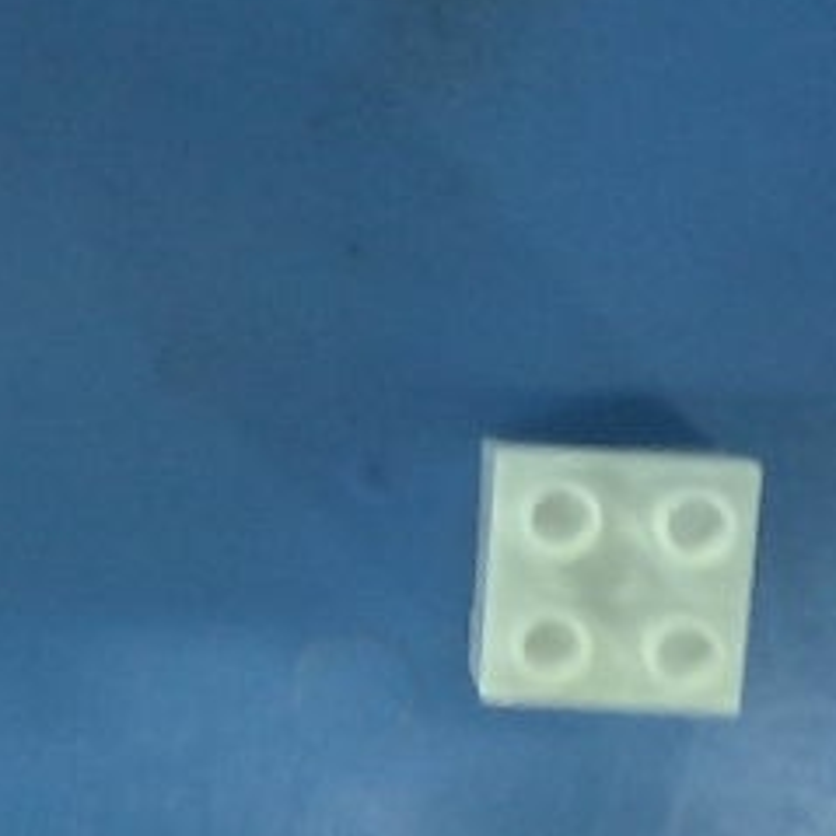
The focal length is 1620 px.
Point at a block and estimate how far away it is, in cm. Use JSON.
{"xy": [617, 554], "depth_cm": 21.1}
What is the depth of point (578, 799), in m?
0.235
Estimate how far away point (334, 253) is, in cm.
22.4
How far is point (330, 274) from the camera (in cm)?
22.5
